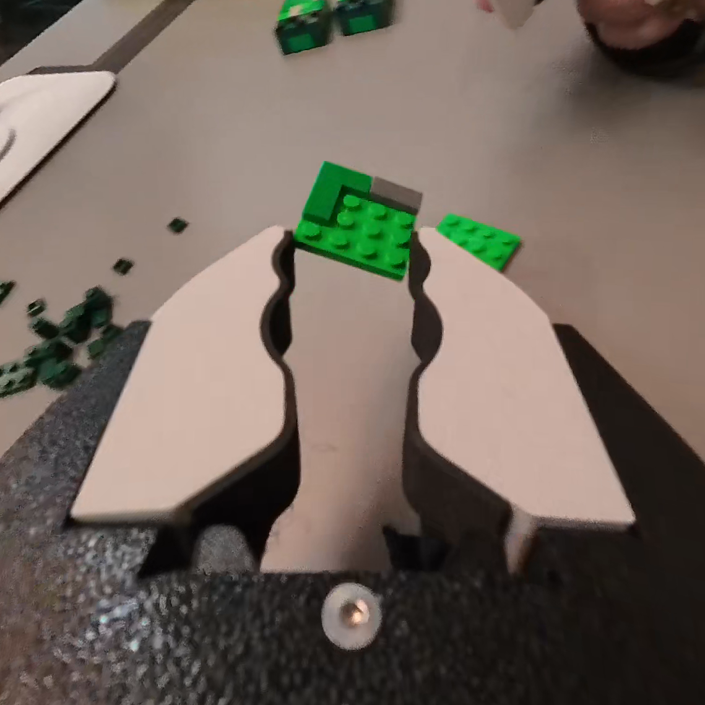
| depth to the spot at (650, 56) | 8.0 in |
| sensor-to-spot at (520, 179) distance | 8.1 in |
| camera range to the spot at (577, 89) | 8.7 in |
| the spot at (580, 387) depth | 3.3 in |
| the spot at (577, 89) ↔ the spot at (701, 287) distance | 4.7 in |
| the spot at (701, 287) camera distance | 6.4 in |
| the spot at (125, 249) depth | 10.1 in |
| the spot at (333, 480) z distance from camera | 6.6 in |
